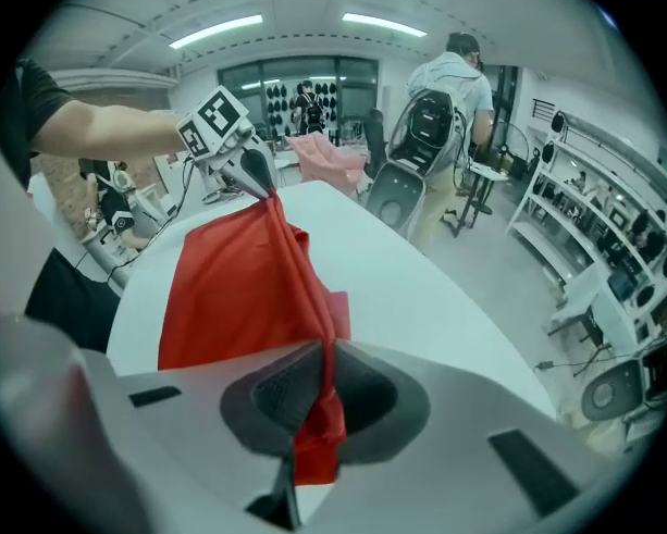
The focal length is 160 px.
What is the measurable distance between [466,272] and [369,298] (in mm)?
1552

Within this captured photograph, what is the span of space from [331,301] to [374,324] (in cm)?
6.2

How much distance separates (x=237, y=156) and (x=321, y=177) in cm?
146.8

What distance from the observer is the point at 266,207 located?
0.904 feet

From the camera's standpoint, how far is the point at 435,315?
0.201m

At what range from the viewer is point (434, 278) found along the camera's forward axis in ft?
0.794

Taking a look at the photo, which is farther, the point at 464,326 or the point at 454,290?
the point at 454,290

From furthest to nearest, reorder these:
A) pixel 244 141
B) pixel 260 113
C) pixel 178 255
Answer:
pixel 260 113 > pixel 178 255 > pixel 244 141

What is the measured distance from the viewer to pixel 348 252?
28.7 centimetres

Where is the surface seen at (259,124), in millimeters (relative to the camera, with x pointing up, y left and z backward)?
(3274, 1685, -2811)

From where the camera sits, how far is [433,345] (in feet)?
0.574

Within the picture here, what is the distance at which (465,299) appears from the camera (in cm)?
21.2

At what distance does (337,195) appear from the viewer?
1.480 ft

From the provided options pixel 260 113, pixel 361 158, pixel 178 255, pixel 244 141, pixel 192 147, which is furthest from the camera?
pixel 260 113

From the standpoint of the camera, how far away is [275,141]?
3163 mm

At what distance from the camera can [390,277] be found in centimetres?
24.7

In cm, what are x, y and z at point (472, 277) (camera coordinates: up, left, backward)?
(-10.7, -124.3, -122.1)

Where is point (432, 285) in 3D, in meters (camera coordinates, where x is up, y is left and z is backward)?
(-0.030, -0.154, -0.234)

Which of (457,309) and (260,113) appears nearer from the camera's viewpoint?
(457,309)

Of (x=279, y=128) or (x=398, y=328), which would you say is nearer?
(x=398, y=328)

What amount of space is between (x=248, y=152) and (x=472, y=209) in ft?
10.198

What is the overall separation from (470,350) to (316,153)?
6.928ft

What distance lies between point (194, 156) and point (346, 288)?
0.308m
